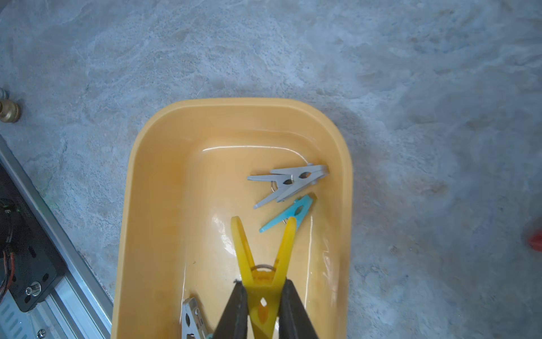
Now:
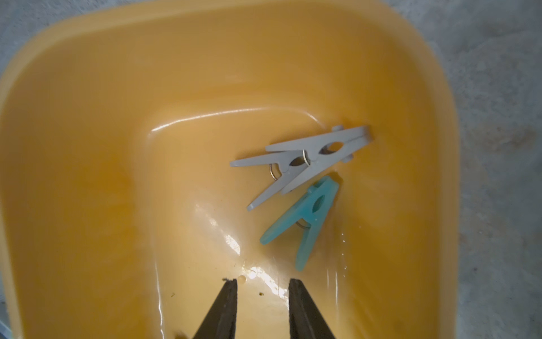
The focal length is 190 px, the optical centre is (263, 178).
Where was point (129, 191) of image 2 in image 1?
[181, 186]
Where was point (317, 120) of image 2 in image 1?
[303, 158]
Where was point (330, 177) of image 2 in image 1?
[308, 195]
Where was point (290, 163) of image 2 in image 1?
[284, 182]
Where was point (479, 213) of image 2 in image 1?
[409, 235]
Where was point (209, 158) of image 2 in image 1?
[234, 172]
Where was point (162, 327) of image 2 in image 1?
[184, 285]
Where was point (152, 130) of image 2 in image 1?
[203, 150]
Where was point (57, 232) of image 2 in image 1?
[146, 198]
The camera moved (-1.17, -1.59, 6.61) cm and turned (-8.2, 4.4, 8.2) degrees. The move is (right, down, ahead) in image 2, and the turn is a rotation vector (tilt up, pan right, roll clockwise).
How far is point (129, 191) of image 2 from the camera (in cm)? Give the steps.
Same point in image 1: (181, 186)
Lens distortion: small
With the camera's turn undone = (181, 186) rotated by (8.2, -4.4, -8.2) degrees = (163, 172)
Parallax in x = 163 − 129 = 34 px
Pixels from centre = 163 − 263 = -100 px
Depth = (focal length × move right − pixels from centre × move ahead) ÷ parallax = (190 × (-1.17) − (-100) × 6.61) ÷ 34 = (-222.3 − (-661)) ÷ 34 = 438.7 ÷ 34 = 12.9 cm
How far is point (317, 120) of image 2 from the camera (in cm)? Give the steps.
Same point in image 1: (303, 158)
Lens distortion: small
With the camera's turn undone = (303, 158) rotated by (8.2, -4.4, -8.2) degrees = (284, 126)
Parallax in x = 284 − 317 = -33 px
Pixels from centre = 284 − 263 = 21 px
Depth = (focal length × move right − pixels from centre × move ahead) ÷ parallax = (190 × (-1.17) − 21 × 6.61) ÷ (-33) = (-222.3 − 138.81) ÷ (-33) = -361.11 ÷ (-33) = 10.9 cm
